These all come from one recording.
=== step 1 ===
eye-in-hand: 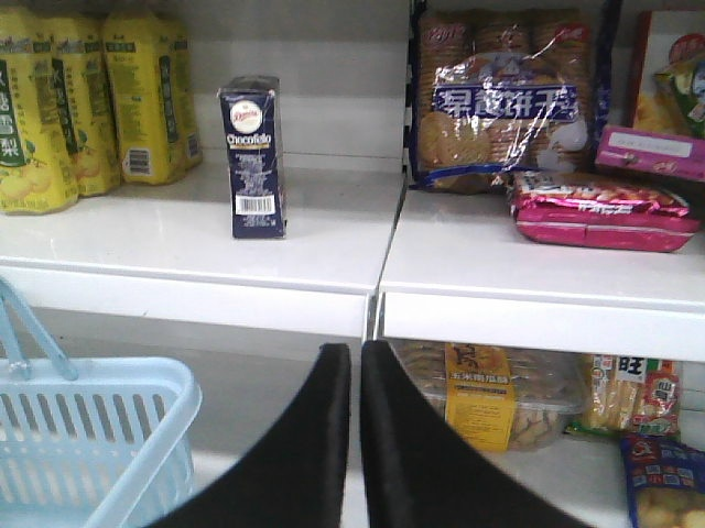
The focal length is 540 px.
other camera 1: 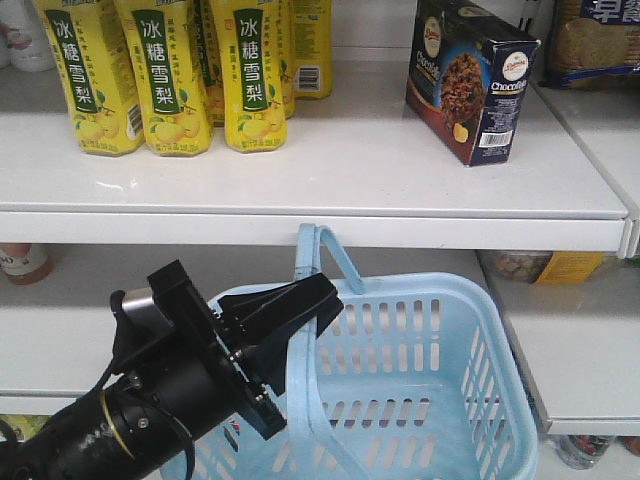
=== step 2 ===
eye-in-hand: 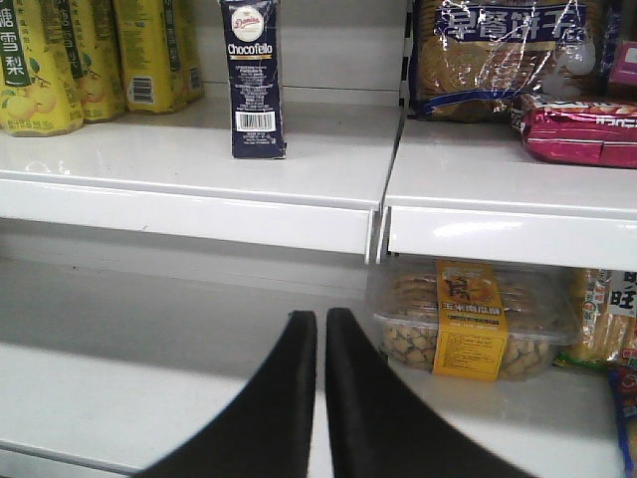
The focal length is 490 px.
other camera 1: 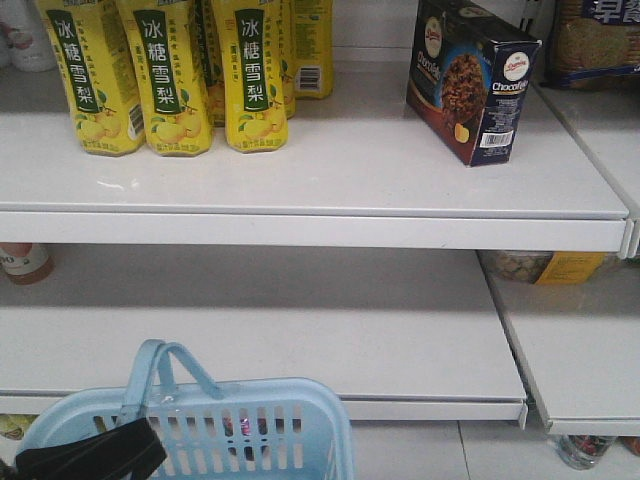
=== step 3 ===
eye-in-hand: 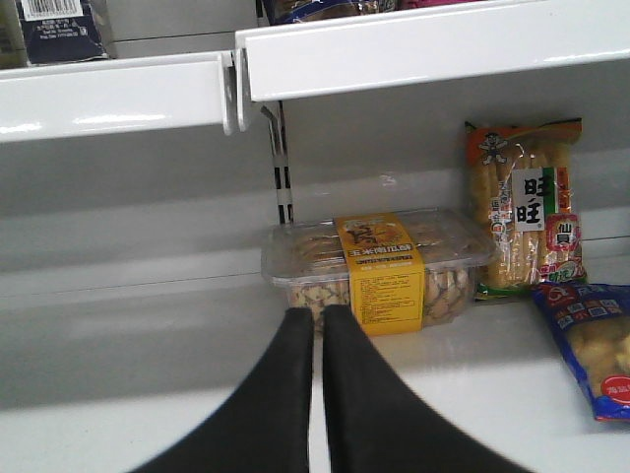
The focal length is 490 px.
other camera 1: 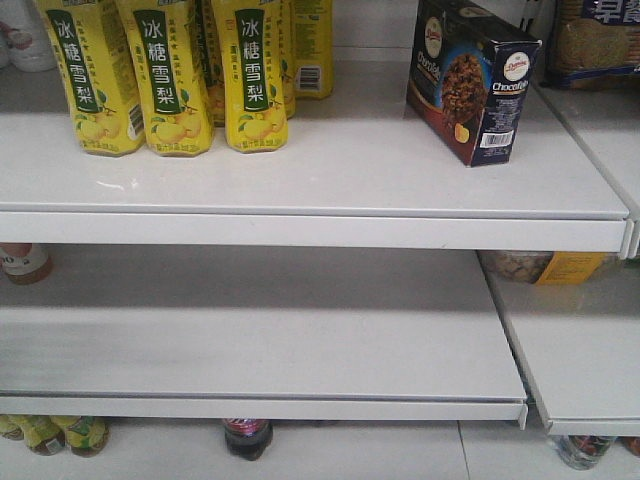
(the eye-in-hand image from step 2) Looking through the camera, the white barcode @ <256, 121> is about 38.6 cm away.
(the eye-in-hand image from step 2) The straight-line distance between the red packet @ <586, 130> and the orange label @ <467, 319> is 26.8 cm.
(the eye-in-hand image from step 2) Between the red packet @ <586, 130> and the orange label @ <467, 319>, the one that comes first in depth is the red packet.
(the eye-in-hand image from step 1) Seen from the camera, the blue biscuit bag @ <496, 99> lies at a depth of 54.4 cm.
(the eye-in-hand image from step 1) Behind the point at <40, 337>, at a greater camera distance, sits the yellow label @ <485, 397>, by 18.8 cm.
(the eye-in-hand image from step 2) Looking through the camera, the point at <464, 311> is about 56.3 cm away.
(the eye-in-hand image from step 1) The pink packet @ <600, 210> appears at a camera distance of 39.8 cm.
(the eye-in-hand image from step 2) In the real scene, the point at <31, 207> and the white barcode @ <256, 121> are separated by 17.7 cm, point to point.
